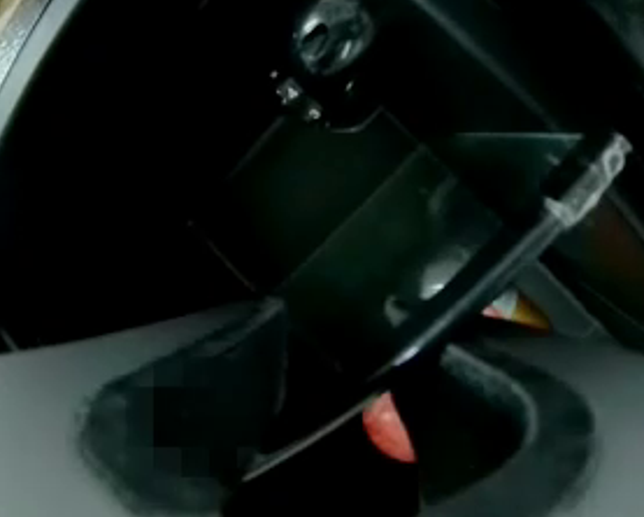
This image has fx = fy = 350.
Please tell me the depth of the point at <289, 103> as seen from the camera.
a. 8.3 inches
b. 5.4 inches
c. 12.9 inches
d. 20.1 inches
b.
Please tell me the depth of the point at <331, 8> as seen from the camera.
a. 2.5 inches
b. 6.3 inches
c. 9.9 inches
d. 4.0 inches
d.
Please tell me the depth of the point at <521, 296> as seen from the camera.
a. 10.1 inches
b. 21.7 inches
a.
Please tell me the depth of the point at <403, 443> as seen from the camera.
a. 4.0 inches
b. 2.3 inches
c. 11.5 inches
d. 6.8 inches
c.
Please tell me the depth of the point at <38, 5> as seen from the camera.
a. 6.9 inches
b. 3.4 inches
b.
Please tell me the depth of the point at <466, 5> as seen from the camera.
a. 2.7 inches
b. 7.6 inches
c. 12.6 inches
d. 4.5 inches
a.
